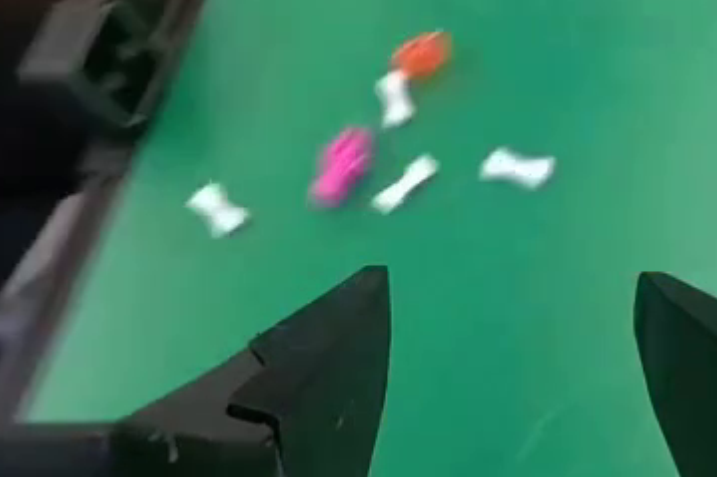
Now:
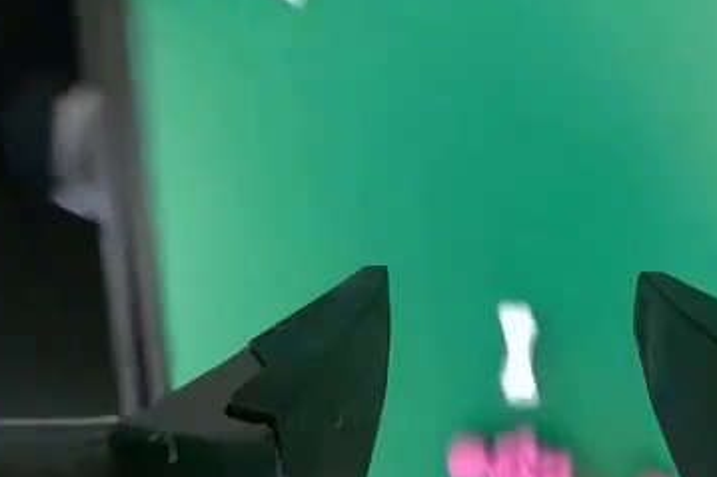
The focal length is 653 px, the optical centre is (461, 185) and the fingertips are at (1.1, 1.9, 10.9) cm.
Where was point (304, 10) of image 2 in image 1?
[236, 247]
